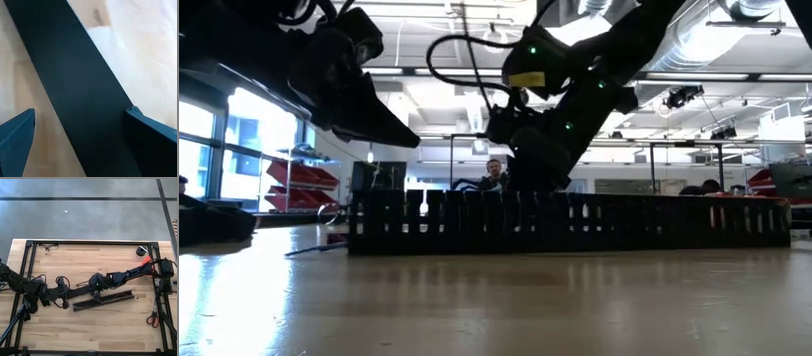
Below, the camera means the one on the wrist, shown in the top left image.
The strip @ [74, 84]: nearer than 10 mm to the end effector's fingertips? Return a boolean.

False

